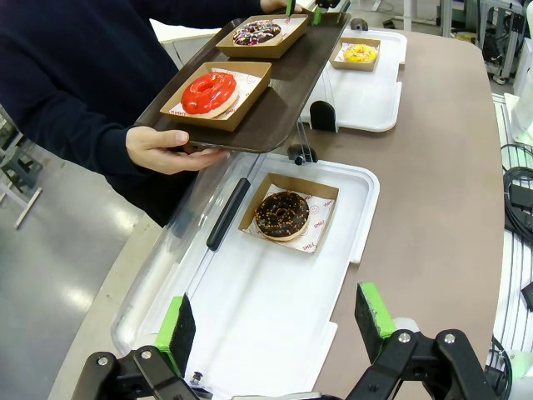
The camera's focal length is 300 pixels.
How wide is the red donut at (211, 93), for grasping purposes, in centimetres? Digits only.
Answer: 8.6
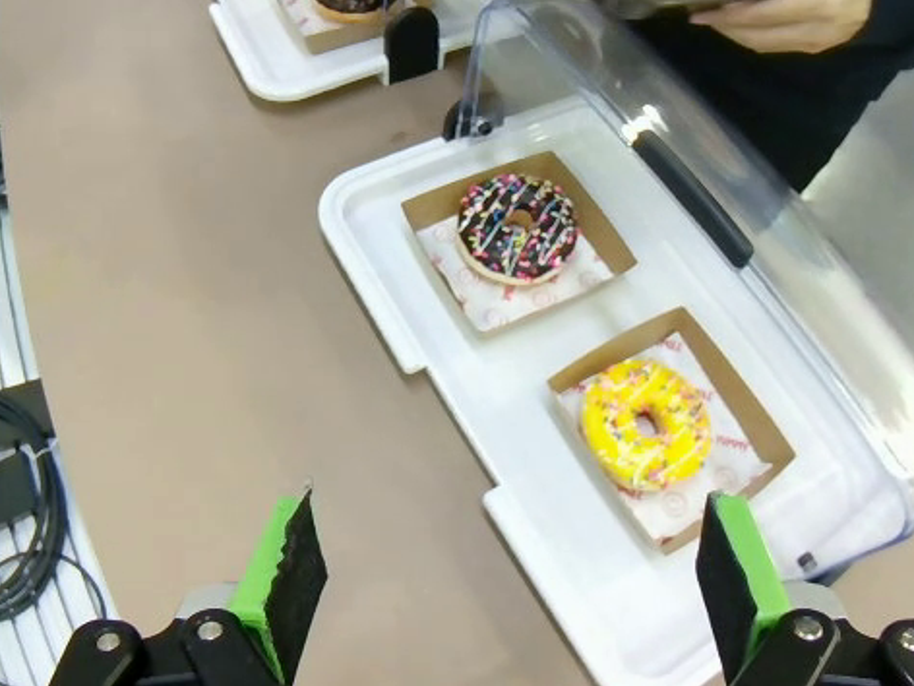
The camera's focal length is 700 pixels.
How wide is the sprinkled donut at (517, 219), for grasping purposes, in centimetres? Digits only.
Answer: 9.1
